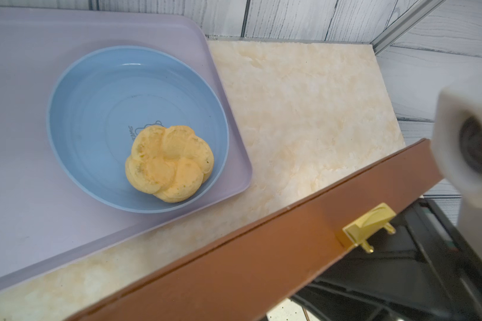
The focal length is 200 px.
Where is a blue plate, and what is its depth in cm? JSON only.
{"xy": [127, 89], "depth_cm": 25.2}
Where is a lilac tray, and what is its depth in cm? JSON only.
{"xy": [26, 222], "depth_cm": 20.0}
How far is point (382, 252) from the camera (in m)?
0.091
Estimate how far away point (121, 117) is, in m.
0.246
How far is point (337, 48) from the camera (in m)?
0.465
